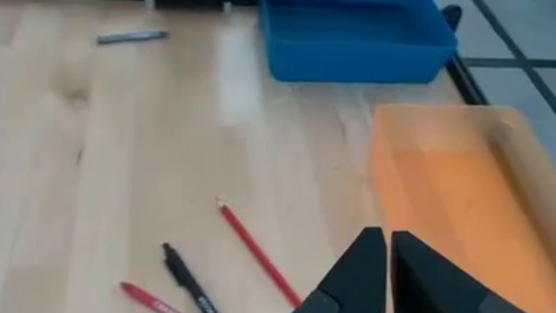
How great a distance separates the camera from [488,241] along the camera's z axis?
473 mm

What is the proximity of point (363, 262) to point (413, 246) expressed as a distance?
14 mm

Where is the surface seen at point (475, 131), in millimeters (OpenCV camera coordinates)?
(241, -31, 541)

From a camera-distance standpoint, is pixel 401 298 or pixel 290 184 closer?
pixel 401 298

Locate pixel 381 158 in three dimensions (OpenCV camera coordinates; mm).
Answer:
(108, 2, 471)

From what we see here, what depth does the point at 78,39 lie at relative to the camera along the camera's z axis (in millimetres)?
616

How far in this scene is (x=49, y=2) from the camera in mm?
658

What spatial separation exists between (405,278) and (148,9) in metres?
0.662

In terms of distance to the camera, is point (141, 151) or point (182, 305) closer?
point (182, 305)

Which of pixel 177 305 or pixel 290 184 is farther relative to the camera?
pixel 290 184

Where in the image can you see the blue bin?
(359, 37)

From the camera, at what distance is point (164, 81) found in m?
0.583

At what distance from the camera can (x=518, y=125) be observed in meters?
0.513

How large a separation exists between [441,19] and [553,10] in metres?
2.655

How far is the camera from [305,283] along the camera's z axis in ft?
1.394

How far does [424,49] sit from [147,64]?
35.1cm

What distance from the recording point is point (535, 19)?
2598 mm

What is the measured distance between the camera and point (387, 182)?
465mm
